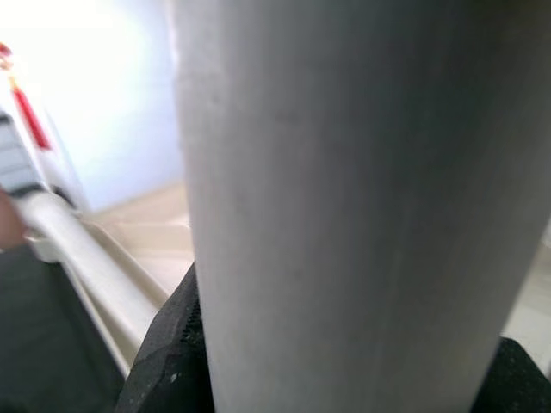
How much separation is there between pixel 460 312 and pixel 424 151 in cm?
2.9

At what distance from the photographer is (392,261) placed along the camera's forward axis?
0.048 m

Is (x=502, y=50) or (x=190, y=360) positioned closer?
(x=502, y=50)

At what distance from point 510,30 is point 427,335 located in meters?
0.043

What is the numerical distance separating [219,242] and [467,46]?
0.043 m

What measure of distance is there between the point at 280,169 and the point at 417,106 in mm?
18

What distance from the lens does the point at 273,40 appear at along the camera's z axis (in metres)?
0.042

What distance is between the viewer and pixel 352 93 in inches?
1.62

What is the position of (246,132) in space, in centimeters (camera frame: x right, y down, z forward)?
(-0.4, -1.0, 4.7)

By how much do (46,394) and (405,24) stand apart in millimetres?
369

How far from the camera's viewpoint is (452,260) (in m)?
0.049

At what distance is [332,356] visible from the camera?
55mm

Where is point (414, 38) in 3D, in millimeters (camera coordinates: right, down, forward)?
(15, -18, 38)

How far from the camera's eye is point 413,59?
3.9 cm

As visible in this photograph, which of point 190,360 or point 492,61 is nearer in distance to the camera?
point 492,61

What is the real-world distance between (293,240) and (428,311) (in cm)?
2.3

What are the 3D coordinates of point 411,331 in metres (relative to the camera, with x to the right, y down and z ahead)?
(0.021, 0.020, 0.053)

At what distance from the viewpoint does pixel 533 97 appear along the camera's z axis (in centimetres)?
4.2

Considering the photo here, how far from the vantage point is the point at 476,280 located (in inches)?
2.10

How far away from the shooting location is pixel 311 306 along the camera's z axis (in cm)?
5.2
